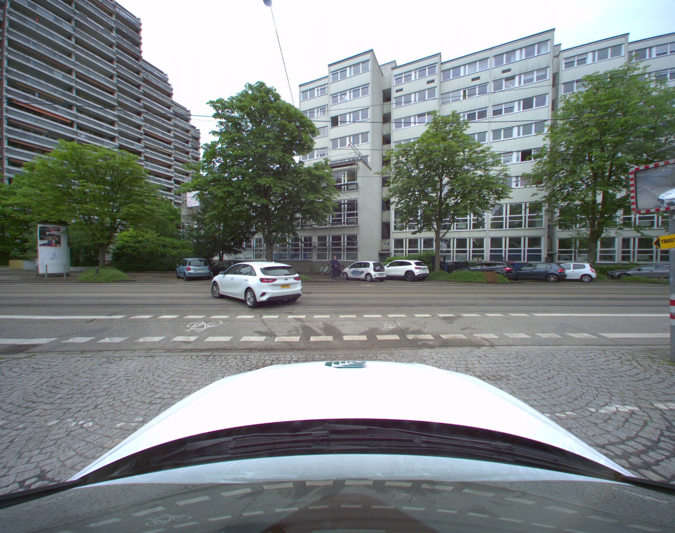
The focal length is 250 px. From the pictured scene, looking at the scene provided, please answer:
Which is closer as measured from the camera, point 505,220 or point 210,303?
point 210,303

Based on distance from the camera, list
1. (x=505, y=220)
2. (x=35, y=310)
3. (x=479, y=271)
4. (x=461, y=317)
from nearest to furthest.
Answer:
(x=461, y=317) < (x=35, y=310) < (x=479, y=271) < (x=505, y=220)

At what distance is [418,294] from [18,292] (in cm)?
1841

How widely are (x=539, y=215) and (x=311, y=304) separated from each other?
87.4ft

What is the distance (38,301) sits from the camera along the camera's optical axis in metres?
9.15

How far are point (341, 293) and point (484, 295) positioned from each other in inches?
245

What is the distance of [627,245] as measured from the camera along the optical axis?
109 ft

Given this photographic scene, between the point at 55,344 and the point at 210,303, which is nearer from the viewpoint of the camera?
the point at 55,344

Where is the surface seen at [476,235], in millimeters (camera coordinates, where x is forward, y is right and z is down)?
(29859, 15833, -3455)

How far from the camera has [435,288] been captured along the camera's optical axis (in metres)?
13.9

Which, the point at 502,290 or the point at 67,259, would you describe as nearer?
the point at 502,290

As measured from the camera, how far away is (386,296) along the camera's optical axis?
10.4 meters

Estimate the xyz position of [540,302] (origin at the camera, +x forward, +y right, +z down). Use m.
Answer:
(9.30, 7.31, 1.36)

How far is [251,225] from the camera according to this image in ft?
76.4

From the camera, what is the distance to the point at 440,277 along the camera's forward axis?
63.9 feet

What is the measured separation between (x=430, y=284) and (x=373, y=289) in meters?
5.08

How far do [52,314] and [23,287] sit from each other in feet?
36.6

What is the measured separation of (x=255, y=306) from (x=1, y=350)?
16.0 feet

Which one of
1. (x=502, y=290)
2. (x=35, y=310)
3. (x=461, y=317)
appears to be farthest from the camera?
(x=502, y=290)

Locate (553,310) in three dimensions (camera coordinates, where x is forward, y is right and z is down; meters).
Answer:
(7.87, 6.59, 1.39)

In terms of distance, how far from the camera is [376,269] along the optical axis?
18.1m

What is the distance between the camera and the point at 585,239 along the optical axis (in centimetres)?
2594

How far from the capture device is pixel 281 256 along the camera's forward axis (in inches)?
1140
